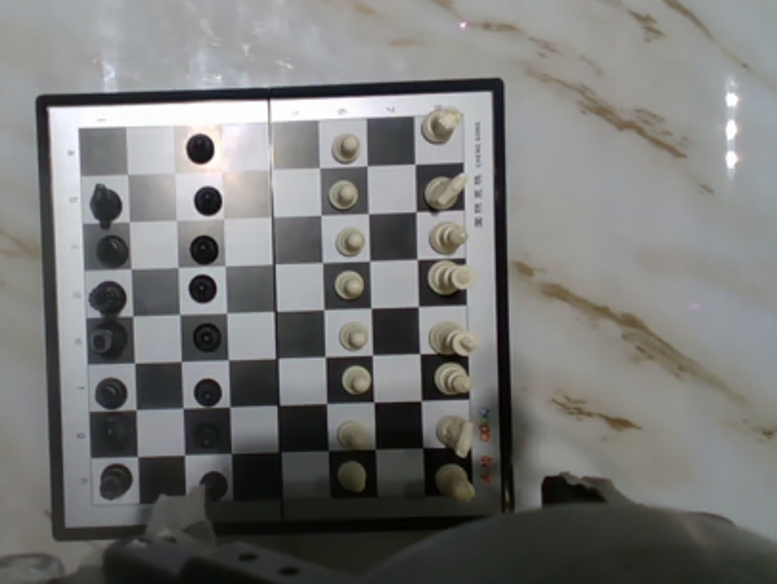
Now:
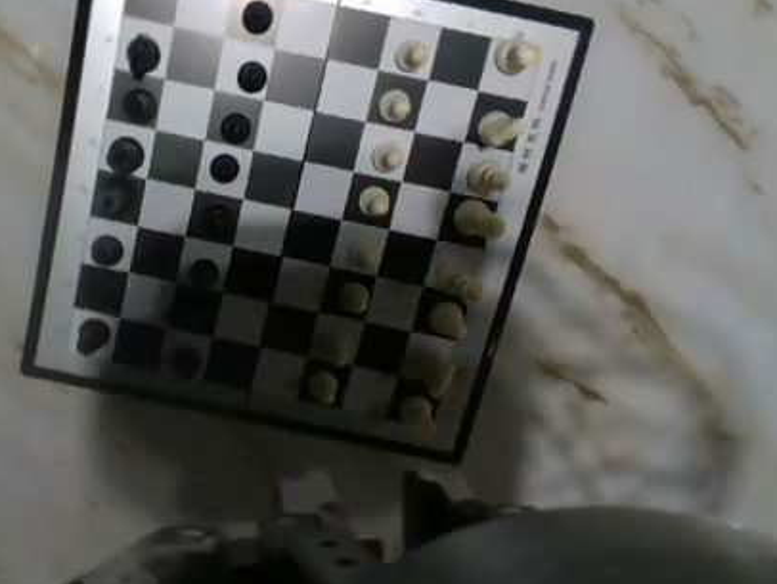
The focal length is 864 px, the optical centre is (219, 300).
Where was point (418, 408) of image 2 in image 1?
[452, 476]
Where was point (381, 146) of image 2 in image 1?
[342, 233]
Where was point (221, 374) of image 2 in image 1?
[249, 489]
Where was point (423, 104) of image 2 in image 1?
[369, 187]
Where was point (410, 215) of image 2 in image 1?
[387, 289]
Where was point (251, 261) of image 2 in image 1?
[250, 370]
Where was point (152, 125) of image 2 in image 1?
[127, 265]
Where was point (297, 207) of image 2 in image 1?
[280, 308]
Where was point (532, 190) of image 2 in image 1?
[494, 239]
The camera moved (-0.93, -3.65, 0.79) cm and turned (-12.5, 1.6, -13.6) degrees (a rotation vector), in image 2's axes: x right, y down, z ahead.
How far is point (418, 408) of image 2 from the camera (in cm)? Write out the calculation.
Match in image 1: (452, 476)
Lens distortion: small
Without the rotation = (452, 476) rotated by (12.5, -1.6, 13.6) degrees = (396, 331)
Parallax in y = 331 − 408 = -77 px
Pixels from centre = 331 − 300 = 31 px
Depth = (focal length × move down − pixels from centre × move ahead) / parallax = (864 × (-3.65) − 31 × 0.79) / (-77) = (-3153.6 − 24.49) / (-77) = -3178.09 / (-77) = 41.3 cm
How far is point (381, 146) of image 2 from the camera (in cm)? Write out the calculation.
Match in image 1: (342, 233)
Lens distortion: small
Without the rotation = (342, 233) rotated by (12.5, -1.6, 13.6) degrees = (357, 69)
Parallax in y = 69 − 146 = -77 px
Pixels from centre = 69 − 300 = -231 px
Depth = (focal length × move down − pixels from centre × move ahead) / parallax = (864 × (-3.65) − (-231) × 0.79) / (-77) = (-3153.6 − (-182.49)) / (-77) = -2971.11 / (-77) = 38.6 cm
